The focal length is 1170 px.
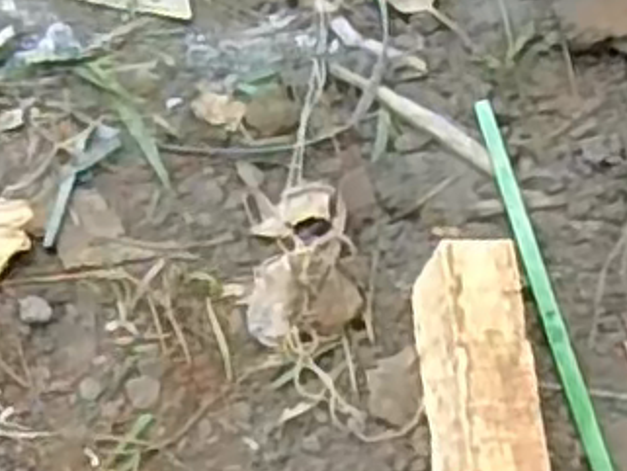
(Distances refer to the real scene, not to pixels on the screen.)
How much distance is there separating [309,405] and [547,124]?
0.207 metres

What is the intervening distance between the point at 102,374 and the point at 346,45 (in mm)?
222

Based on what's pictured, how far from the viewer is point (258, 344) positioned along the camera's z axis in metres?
0.532

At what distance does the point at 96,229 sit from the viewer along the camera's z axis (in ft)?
1.832

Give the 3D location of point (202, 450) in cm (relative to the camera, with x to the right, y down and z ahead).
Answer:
(-4.8, 9.3, 50.6)

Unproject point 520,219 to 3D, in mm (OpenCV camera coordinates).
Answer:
(97, -8, 569)

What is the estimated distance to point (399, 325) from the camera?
54.0 centimetres

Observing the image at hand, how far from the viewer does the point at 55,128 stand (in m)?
0.580

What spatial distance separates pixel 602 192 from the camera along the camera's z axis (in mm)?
589

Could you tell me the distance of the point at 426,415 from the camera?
1.669ft

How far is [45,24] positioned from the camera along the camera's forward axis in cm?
61.1

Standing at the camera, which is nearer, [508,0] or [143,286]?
[143,286]

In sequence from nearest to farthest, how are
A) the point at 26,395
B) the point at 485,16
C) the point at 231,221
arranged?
the point at 26,395 → the point at 231,221 → the point at 485,16

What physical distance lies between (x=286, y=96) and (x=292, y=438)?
0.184 metres

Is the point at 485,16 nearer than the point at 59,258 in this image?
No

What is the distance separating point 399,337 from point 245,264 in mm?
80

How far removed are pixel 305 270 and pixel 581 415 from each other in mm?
133

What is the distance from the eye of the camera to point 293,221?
1.855 feet

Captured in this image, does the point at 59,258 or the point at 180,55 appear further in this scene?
the point at 180,55

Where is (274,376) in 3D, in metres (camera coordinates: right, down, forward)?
(-0.017, 0.062, 0.519)

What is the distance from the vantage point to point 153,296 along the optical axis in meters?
0.539

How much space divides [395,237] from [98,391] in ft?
0.524

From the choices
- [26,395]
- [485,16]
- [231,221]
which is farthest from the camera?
[485,16]
